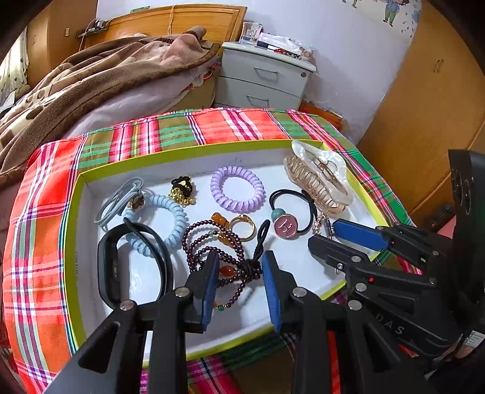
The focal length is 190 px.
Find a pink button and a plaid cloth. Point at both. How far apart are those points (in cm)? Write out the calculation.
Pink button: at (285, 225), depth ≈ 15.2 cm
Plaid cloth: at (165, 133), depth ≈ 20.7 cm
Difference across the image ≈ 16.9 cm
Depth difference = 20.7 − 15.2 = 5.5 cm
Total distance = √(difference across the image² + depth difference²) = √(16.9² + 5.5²) = 17.8 cm
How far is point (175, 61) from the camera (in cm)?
46.1
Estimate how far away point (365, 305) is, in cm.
7.1
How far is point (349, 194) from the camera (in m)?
0.165
